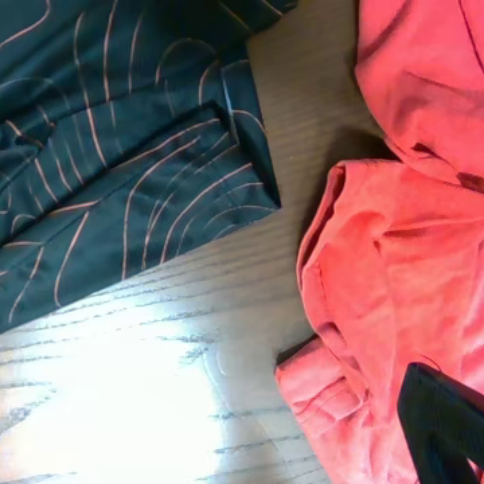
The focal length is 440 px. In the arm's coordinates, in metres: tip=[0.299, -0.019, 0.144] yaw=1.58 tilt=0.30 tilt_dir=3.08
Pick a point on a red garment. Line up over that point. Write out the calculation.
Red garment: pixel (456, 268)
Spot straight below the gripper: (176, 265)
Gap right in the picture ≈ 0.156 m
Gap up in the picture ≈ 0.002 m
Picture right, in the arm's axes = (cos(yaw), sin(yaw)) = (cos(1.58), sin(1.58)) = (-0.009, 1.000)
Picture up, in the arm's axes = (-sin(yaw), cos(yaw)) = (-1.000, -0.009)
Move = gap right × picture right + gap up × picture up = 0.156 × (-0.009, 1.000) + 0.002 × (-1.000, -0.009) = (-0.003, 0.156) m
Target = tip + move = (0.299, -0.019) + (-0.003, 0.156) = (0.296, 0.137) m
Distance to move = √((-0.003)² + 0.156²) = 0.156 m
Lined up before the move (within 0.02 m)? 0.156 ≥ 0.02, so no
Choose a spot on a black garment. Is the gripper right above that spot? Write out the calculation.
Black garment: pixel (11, 145)
Spot straight below the gripper: (176, 265)
Gap right in the picture ≈ -0.090 m
Gap up in the picture ≈ 0.067 m
Picture right, in the arm's axes = (cos(yaw), sin(yaw)) = (cos(1.58), sin(1.58)) = (-0.009, 1.000)
Picture up, in the arm's axes = (-sin(yaw), cos(yaw)) = (-1.000, -0.009)
Move = gap right × picture right + gap up × picture up = -0.090 × (-0.009, 1.000) + 0.067 × (-1.000, -0.009) = (-0.066, -0.091) m
Target = tip + move = (0.299, -0.019) + (-0.066, -0.091) = (0.233, -0.110) m
Distance to move = √((-0.066)² + (-0.091)²) = 0.112 m
Lined up (within 0.02 m)? 0.112 ≥ 0.02, so no
